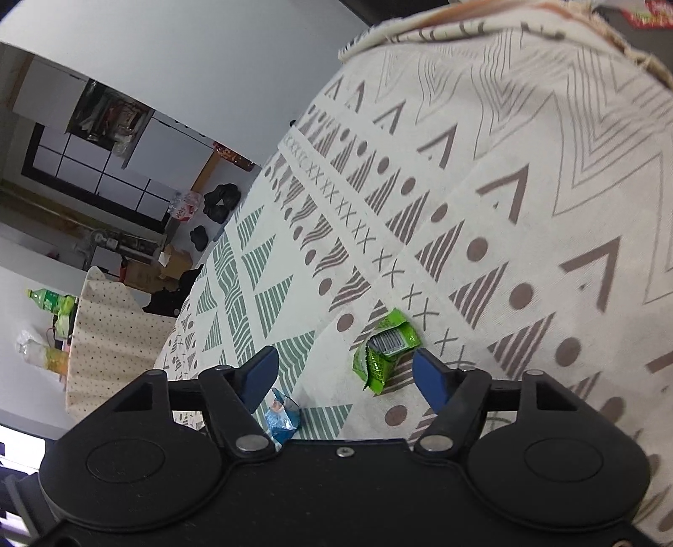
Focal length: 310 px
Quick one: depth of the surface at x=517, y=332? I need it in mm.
167
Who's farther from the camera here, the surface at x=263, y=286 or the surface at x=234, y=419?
surface at x=263, y=286
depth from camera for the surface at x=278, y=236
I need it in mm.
396
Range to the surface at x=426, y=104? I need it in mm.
267
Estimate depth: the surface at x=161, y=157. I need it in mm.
2127
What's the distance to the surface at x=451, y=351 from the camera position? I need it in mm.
197
